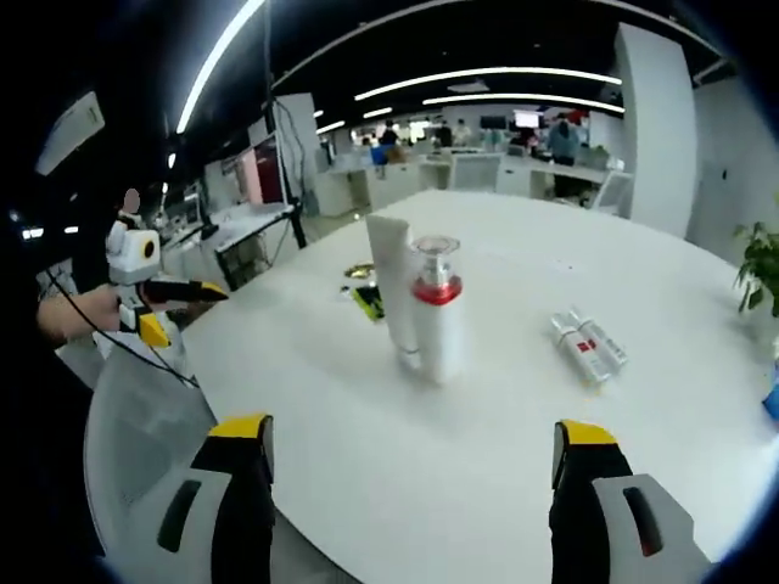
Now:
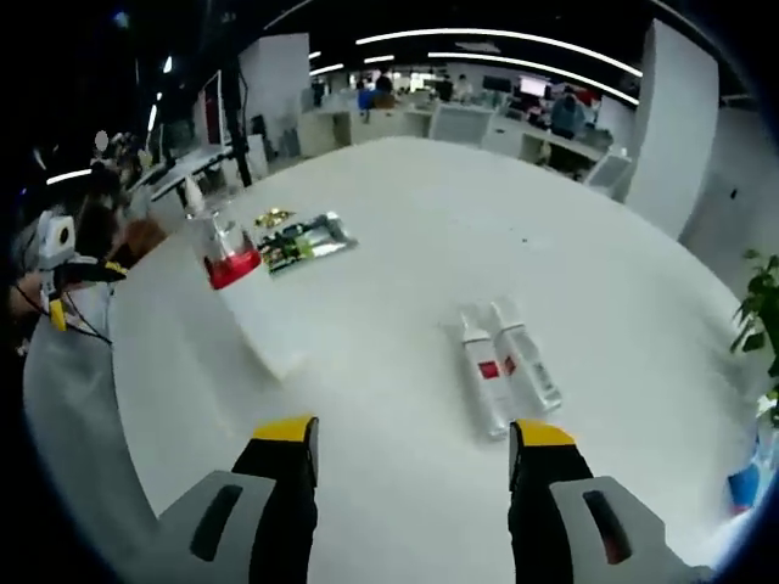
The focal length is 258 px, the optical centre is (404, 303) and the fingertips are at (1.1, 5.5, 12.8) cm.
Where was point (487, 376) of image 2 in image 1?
[583, 350]
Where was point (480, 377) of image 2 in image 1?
[579, 352]
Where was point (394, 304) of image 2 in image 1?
[503, 323]
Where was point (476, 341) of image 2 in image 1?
[569, 333]
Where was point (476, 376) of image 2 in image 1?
[576, 352]
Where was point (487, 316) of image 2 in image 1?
[569, 319]
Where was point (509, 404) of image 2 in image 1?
[599, 364]
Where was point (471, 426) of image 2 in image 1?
[581, 384]
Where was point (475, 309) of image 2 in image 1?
[559, 316]
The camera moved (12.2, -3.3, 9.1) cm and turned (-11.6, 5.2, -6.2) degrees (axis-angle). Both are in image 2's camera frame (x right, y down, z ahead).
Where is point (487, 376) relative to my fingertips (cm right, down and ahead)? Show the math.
Same point in image 1: (583, 350)
Lens distortion: too large to triangulate
Depth ≈ 18.6 cm
Right of the camera ≈ 6.4 cm
Down from the camera ≈ 5.6 cm
From the fingertips = (right, down, depth) − fingertips = (6.4, 5.6, 18.6) − (1.1, 5.5, 12.8) = (5.3, 0.1, 5.8) cm
If I closed now, would that point be between the fingertips? no
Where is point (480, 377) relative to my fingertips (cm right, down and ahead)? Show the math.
Same point in image 1: (579, 352)
Lens distortion: too large to triangulate
Depth ≈ 18.5 cm
Right of the camera ≈ 5.7 cm
Down from the camera ≈ 5.6 cm
From the fingertips = (right, down, depth) − fingertips = (5.7, 5.6, 18.5) − (1.1, 5.5, 12.8) = (4.6, 0.1, 5.7) cm
If I closed now, would that point be between the fingertips? no
